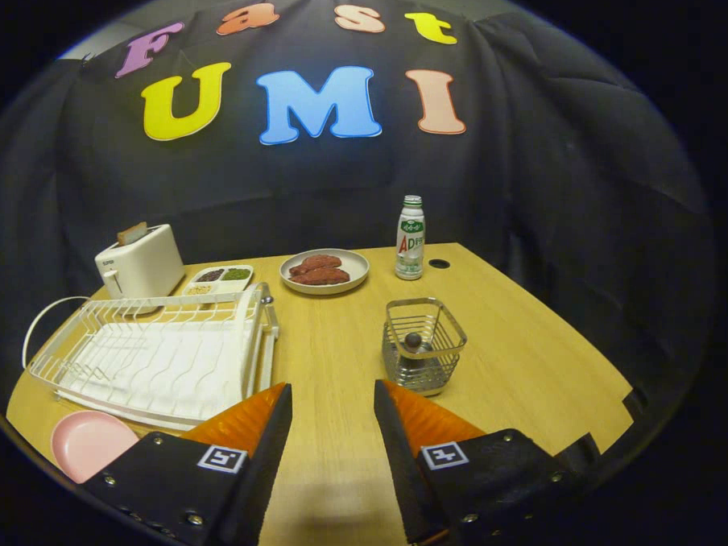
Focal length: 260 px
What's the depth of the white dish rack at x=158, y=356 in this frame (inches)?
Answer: 11.6
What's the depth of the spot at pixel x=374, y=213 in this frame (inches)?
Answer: 31.0
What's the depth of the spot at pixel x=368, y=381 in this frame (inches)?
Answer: 12.0
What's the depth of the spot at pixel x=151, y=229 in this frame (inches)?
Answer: 20.2
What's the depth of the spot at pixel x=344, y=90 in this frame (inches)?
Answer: 23.7
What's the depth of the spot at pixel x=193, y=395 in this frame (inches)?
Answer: 9.5
